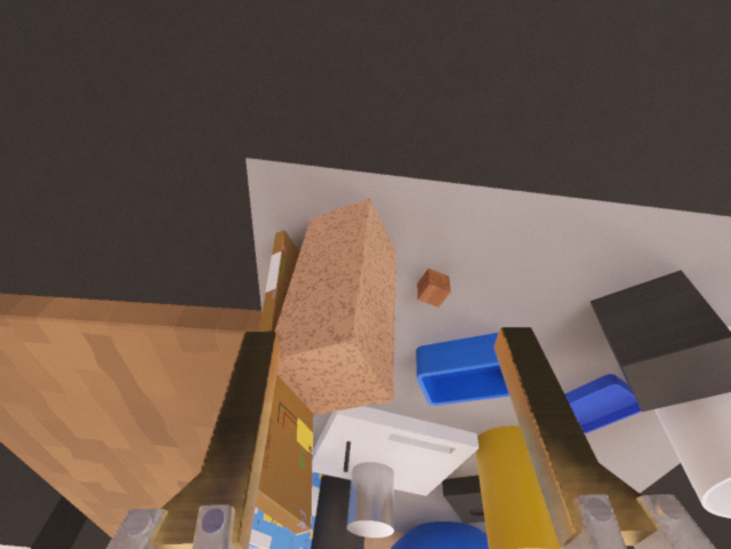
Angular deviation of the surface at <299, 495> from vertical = 10 degrees
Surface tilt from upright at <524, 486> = 0 degrees
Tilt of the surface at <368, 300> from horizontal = 90 degrees
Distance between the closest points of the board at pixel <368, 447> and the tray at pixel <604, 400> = 7.5 cm
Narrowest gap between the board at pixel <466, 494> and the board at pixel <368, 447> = 1.4 cm
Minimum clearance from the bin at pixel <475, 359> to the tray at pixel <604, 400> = 6.6 cm
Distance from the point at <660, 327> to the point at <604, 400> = 14.3 cm
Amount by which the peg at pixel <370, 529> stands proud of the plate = 5.8 cm
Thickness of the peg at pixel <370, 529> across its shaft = 4.8 cm
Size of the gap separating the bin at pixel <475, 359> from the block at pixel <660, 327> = 6.3 cm
